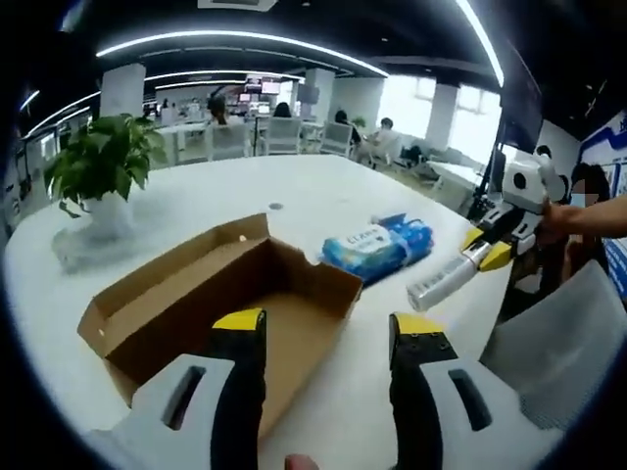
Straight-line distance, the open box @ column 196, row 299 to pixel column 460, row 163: 525 centimeters.
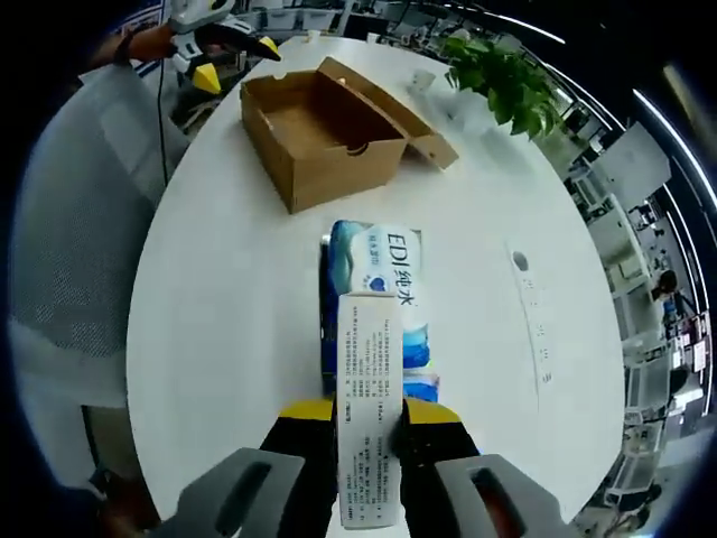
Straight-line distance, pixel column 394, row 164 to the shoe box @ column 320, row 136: 16 centimeters.
